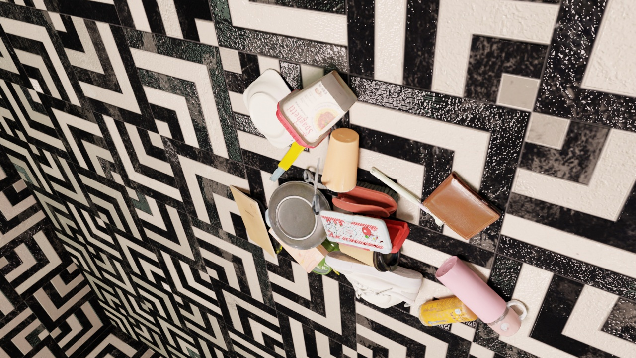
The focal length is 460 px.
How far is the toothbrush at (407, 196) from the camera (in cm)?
96.5
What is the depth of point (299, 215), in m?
1.125
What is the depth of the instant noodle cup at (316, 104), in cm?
90.0
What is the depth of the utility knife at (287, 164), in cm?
110.9
